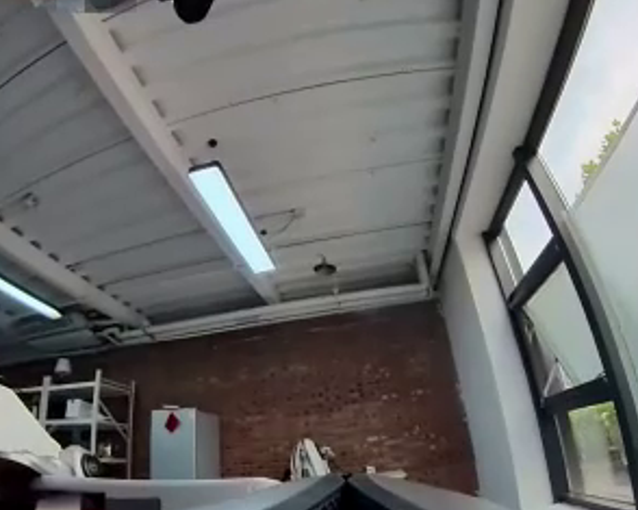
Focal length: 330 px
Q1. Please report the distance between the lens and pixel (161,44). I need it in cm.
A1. 148

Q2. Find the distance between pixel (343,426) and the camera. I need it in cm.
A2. 293

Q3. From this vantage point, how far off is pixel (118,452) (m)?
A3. 3.04

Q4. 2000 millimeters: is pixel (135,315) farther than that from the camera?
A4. Yep.

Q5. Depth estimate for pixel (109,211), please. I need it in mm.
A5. 2395

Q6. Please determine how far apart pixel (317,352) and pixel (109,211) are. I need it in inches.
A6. 92

